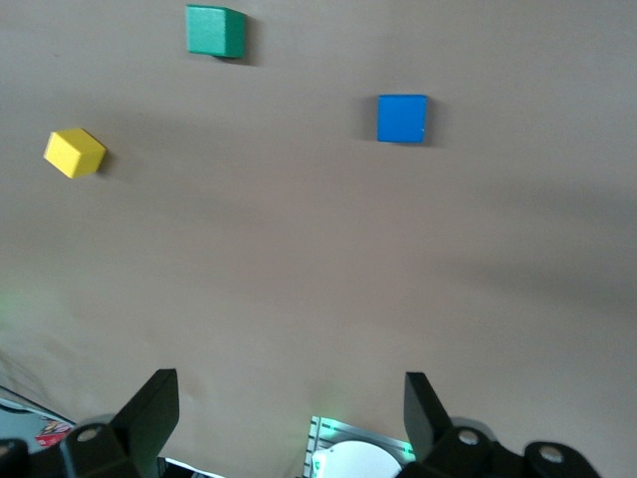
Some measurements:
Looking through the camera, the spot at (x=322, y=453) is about 68.3 centimeters away.
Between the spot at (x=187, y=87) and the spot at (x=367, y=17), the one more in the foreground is the spot at (x=367, y=17).
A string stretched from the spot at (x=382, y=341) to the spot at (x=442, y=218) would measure 21.5 centimeters.
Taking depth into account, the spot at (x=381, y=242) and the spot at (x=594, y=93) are 29.1 centimeters apart.
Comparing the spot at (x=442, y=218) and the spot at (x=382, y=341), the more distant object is the spot at (x=382, y=341).
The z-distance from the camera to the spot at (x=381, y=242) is 53.1 centimeters.
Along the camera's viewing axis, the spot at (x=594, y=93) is 40.7 centimeters out.
